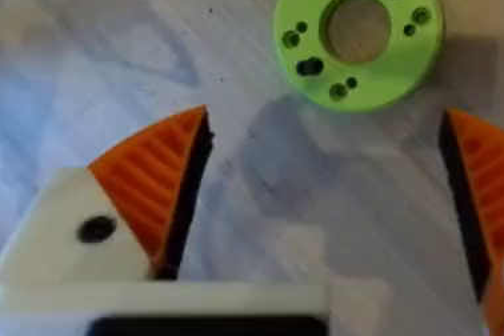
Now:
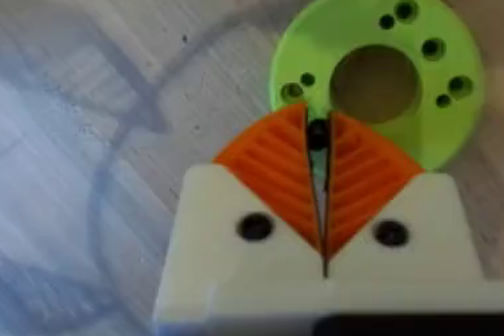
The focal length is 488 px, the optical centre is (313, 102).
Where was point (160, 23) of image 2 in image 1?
[192, 0]
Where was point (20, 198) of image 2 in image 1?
[94, 146]
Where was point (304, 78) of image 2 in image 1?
[299, 25]
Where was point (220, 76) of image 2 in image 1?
[238, 37]
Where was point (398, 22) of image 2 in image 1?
out of view
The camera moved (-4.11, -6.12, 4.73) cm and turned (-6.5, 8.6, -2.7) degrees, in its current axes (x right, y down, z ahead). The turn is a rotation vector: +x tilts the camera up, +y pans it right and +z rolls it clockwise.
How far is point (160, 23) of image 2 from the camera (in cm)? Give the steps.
In image 1: (192, 0)
Lens distortion: small
Corrected for the turn = (192, 0) rotated by (6.5, -8.6, 2.7) degrees = (112, -74)
Parallax in y = -74 - 23 = -97 px
Pixels from centre = -74 - 102 = -176 px
Depth = (focal length * move down - pixels from centre * move ahead) / parallax = (488 * (-6.12) - (-176) * 4.73) / (-97) = (-2986.56 - (-832.48)) / (-97) = -2154.08 / (-97) = 22.2 cm
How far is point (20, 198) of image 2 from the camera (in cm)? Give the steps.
In image 1: (94, 146)
Lens distortion: small
Corrected for the turn = (94, 146) rotated by (6.5, -8.6, 2.7) degrees = (-1, 79)
Parallax in y = 79 - 198 = -119 px
Pixels from centre = 79 - 102 = -23 px
Depth = (focal length * move down - pixels from centre * move ahead) / parallax = (488 * (-6.12) - (-23) * 4.73) / (-119) = (-2986.56 - (-108.79)) / (-119) = -2877.77 / (-119) = 24.2 cm
